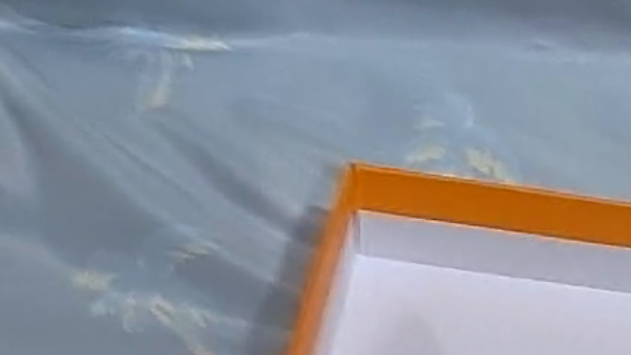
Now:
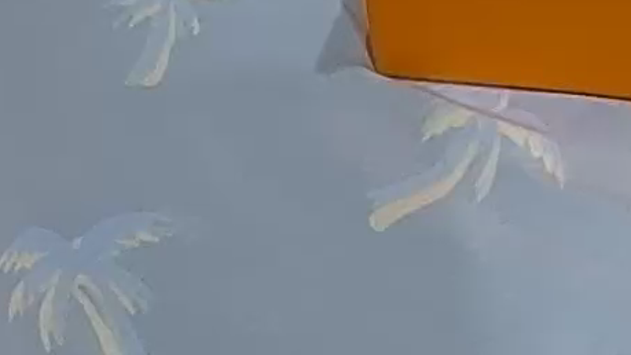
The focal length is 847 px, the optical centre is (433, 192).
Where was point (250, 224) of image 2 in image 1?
out of view
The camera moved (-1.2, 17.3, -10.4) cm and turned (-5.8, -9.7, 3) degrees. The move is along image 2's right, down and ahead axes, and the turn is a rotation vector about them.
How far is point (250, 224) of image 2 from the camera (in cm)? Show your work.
In image 1: out of view, so can't triangulate
Estimated depth ≈ 17.0 cm
